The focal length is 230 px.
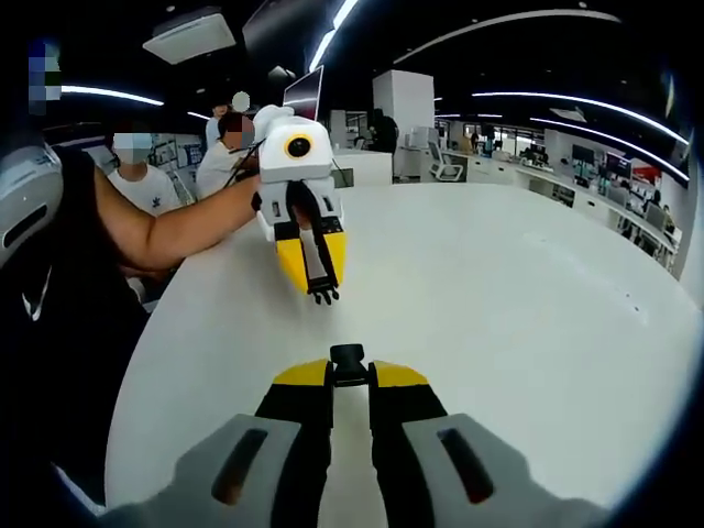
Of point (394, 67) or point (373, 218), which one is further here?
point (394, 67)

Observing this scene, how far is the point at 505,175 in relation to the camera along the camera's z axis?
6.675ft

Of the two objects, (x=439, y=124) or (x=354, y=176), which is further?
(x=439, y=124)

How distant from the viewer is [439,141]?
11.237 ft

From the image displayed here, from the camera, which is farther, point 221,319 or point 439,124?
point 439,124

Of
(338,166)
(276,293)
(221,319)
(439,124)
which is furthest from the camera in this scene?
(439,124)

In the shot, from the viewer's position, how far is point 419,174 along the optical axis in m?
3.93

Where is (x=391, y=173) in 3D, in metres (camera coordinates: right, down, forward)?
(0.372, -0.830, 2.046)

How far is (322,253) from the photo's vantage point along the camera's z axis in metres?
0.21

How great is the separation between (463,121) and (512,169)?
3706 millimetres

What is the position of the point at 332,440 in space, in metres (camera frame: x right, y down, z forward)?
(-0.011, 0.104, 0.105)

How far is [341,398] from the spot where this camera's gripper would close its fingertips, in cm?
3.8

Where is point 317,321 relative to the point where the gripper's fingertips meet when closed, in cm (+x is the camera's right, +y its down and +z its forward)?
(-4.1, -0.3, 6.9)

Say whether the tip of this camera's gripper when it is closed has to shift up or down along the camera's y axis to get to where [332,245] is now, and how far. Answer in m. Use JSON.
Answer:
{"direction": "up", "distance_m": 0.069}

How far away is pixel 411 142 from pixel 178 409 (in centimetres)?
459.5

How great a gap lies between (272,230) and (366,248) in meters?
0.15

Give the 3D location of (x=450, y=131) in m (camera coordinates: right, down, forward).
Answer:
(2.526, -3.326, 4.861)

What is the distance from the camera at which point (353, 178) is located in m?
2.01

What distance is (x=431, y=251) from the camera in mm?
298

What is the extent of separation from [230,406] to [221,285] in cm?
16.5

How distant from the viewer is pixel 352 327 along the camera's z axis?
7.47 inches

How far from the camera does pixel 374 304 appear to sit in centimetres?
21.3

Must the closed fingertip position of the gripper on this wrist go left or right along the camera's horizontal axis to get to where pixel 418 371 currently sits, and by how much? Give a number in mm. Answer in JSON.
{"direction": "right", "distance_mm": 36}

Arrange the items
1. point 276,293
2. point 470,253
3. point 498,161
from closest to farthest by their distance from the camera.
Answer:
1. point 276,293
2. point 470,253
3. point 498,161

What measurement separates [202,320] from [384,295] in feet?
0.61

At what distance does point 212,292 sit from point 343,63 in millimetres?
5064

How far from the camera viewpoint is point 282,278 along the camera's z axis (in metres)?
0.26
